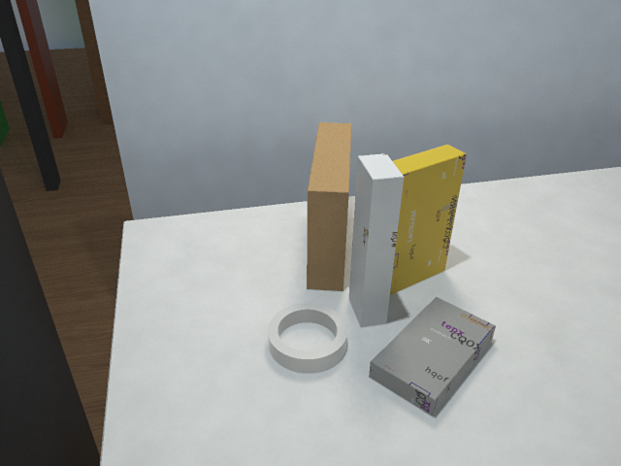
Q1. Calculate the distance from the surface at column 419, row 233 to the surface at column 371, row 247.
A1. 12 centimeters

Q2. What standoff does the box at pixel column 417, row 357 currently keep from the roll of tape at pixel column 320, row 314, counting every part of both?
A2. 4 centimeters

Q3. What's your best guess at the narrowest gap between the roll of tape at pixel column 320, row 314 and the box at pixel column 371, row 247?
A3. 3 centimeters

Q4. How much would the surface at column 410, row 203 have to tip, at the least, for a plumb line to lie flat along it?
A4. 0 degrees

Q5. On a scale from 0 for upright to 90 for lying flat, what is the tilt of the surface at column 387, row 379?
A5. 1 degree

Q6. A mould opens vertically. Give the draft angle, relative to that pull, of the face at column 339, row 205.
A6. 0 degrees

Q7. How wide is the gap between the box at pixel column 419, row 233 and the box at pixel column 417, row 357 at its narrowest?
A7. 6 centimeters

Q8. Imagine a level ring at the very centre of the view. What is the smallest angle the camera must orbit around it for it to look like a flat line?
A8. 34 degrees

